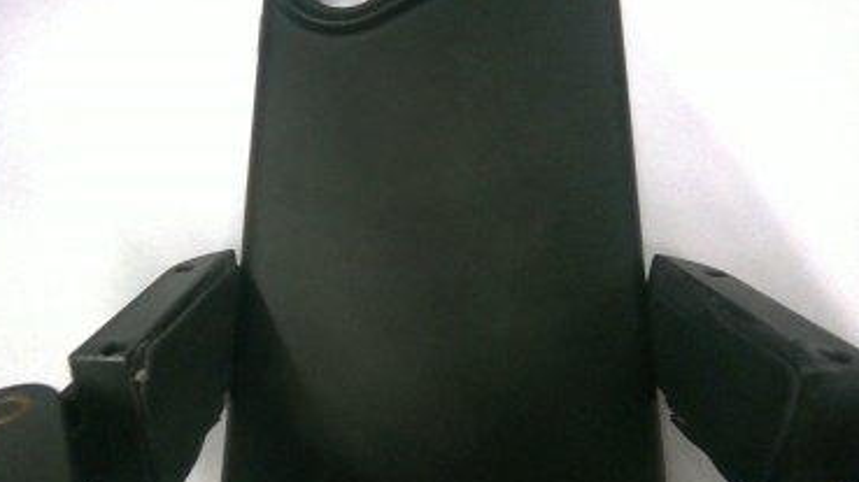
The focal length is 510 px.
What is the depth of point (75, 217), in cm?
10.6
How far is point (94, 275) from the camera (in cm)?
10.3
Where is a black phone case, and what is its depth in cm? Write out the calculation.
Position in the image: (441, 413)
Endpoints: (243, 256), (641, 256)
Span in the image = 641 − 243 = 398 px
True span ≈ 6.8 cm
Depth = focal length × true span ÷ span in the image = 510 × 6.8 ÷ 398 = 8.7 cm
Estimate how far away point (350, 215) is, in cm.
8.8
